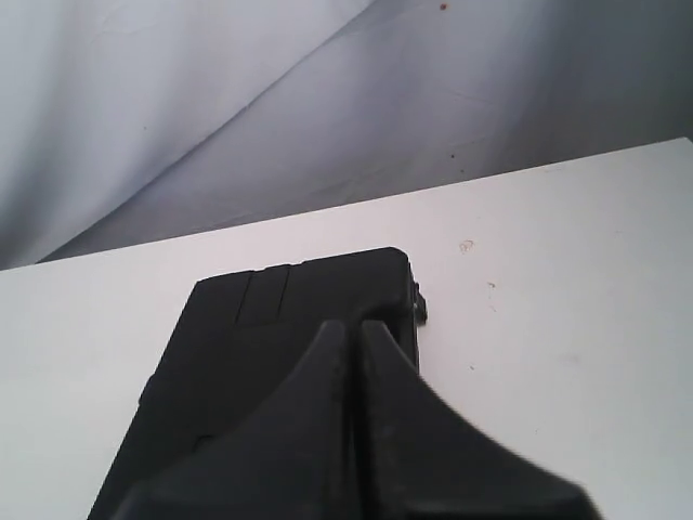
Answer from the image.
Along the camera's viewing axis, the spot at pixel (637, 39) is 84.2 centimeters out.
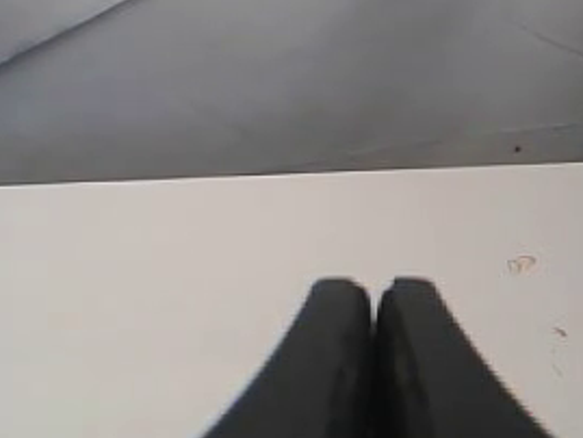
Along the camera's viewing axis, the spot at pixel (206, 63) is 99.4 centimeters out.
